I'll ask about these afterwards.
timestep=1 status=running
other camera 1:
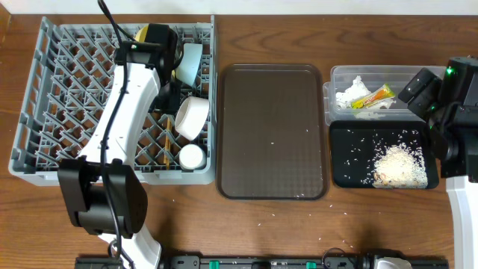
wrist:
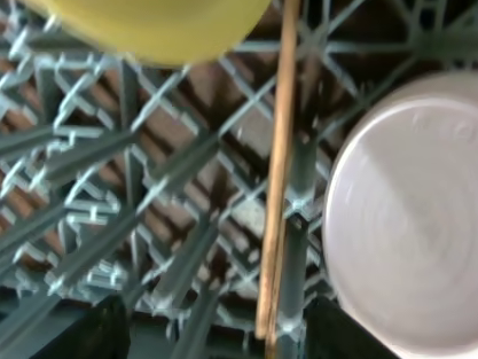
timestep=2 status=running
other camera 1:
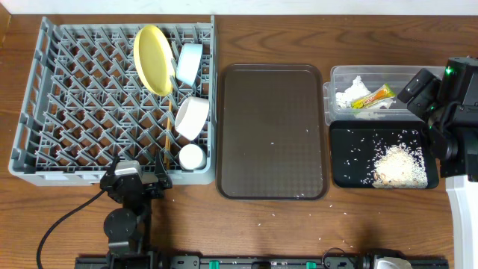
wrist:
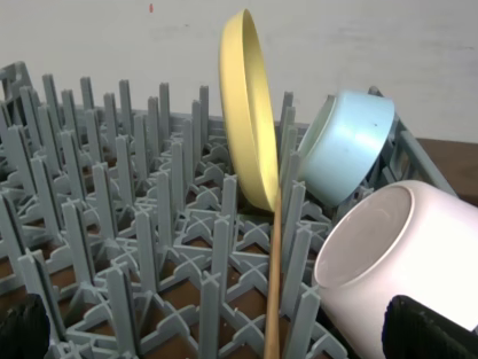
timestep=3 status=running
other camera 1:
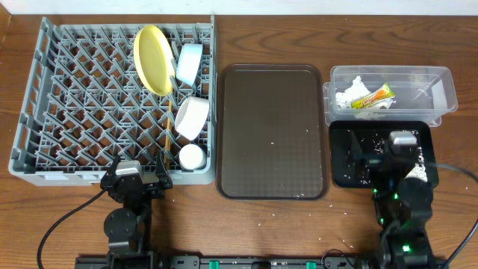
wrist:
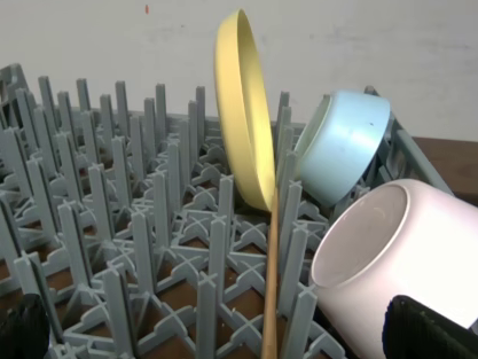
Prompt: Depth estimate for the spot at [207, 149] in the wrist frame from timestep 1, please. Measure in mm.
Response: 204 mm

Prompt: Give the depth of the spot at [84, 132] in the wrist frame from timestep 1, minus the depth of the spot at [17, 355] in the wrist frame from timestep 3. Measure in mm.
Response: 143 mm

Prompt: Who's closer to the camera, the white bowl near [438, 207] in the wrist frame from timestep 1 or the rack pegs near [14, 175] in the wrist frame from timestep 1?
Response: the white bowl

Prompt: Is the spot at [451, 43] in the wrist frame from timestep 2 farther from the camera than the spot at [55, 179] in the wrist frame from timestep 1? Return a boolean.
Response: true

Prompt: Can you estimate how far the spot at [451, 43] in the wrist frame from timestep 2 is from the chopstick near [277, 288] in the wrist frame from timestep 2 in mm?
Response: 472 mm

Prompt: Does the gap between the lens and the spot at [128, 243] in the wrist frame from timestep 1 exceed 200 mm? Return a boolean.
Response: true

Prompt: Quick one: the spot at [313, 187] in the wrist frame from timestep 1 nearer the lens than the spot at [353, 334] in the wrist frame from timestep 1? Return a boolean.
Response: false

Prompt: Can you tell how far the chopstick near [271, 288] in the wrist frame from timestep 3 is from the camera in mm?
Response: 272 mm

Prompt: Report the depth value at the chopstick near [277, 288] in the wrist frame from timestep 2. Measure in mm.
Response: 262 mm

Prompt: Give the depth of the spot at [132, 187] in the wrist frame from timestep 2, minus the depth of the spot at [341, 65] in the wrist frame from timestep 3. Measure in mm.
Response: -200 mm

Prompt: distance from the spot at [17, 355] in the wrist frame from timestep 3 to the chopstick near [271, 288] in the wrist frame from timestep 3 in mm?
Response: 212 mm

